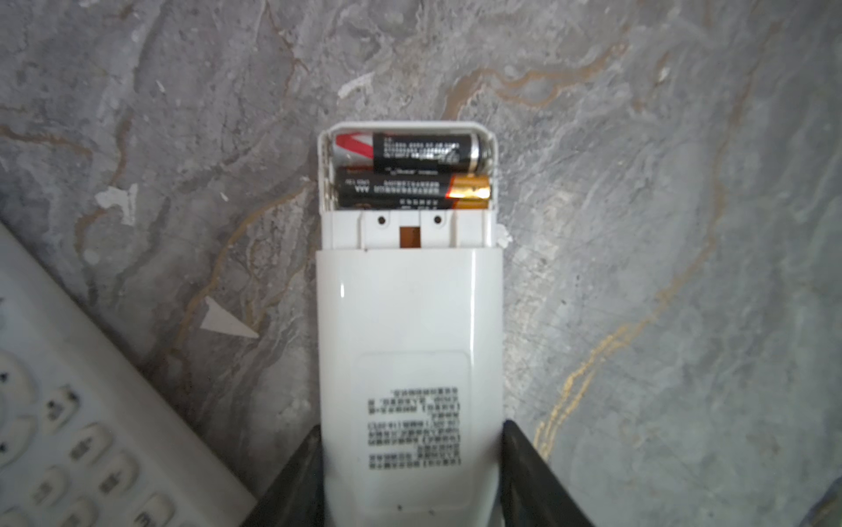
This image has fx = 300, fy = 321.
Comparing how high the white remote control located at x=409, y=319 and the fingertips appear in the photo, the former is higher.
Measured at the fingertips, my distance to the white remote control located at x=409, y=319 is 42 millimeters.
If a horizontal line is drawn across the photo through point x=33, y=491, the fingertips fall above it.
